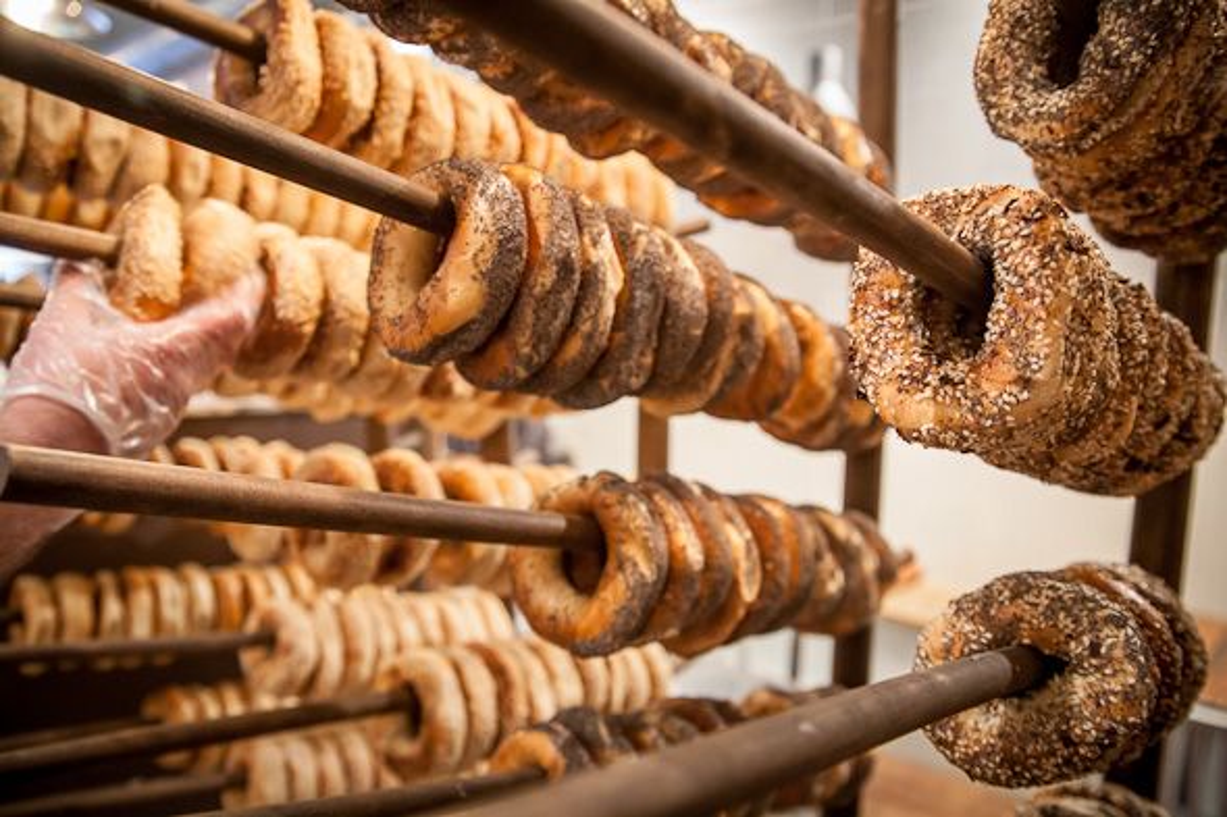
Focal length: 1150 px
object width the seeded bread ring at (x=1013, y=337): 107 millimetres
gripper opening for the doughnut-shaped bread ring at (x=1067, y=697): 108 millimetres
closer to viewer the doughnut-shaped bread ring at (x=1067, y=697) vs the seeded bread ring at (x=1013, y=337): The seeded bread ring
